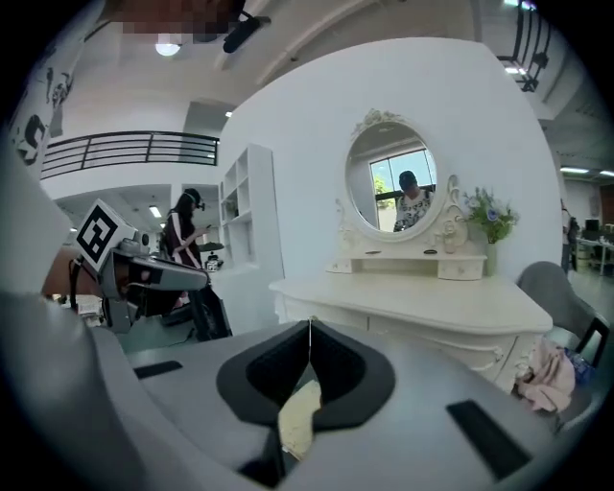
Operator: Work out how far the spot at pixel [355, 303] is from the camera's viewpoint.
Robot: 0.41 m.
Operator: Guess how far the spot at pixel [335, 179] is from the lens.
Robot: 0.83 m.
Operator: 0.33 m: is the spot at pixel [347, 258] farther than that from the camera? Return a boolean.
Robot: True
